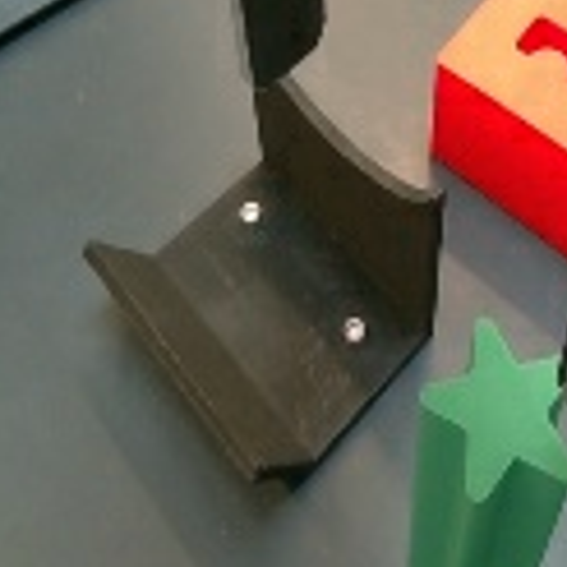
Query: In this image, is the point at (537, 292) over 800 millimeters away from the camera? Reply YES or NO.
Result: NO
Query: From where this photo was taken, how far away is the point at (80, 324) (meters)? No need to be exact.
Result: 0.36 meters or so.
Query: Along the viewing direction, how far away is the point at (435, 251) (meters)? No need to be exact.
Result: 0.30 meters or so.
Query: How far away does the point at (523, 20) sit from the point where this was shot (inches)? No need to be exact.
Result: About 14 inches from the camera.
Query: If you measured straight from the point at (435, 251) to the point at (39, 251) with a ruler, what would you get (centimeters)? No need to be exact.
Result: Around 21 centimeters.
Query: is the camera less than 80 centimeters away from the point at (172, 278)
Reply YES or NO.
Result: YES
